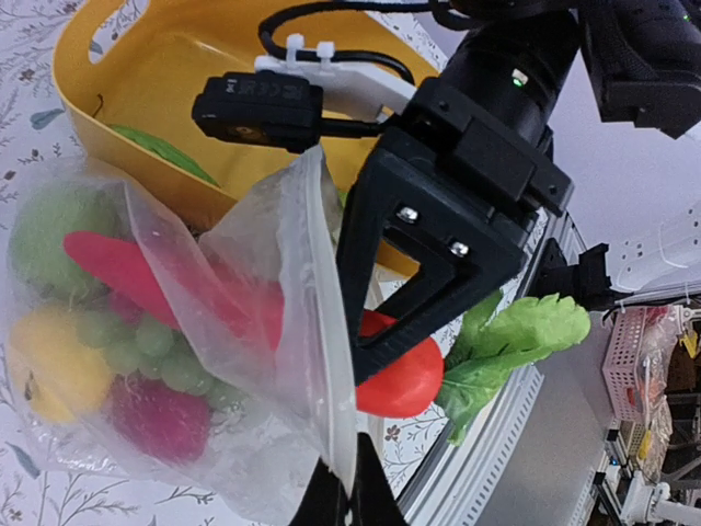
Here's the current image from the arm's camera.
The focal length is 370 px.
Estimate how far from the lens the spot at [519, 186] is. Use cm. 10.5
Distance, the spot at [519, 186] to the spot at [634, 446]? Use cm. 111.7
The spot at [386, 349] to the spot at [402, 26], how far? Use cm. 53.5
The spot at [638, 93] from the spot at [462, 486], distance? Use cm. 43.9
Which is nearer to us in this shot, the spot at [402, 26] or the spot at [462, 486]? spot at [462, 486]
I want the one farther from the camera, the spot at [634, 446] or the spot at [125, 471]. spot at [634, 446]
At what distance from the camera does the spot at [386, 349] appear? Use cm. 13.1
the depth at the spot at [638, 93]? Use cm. 11.4
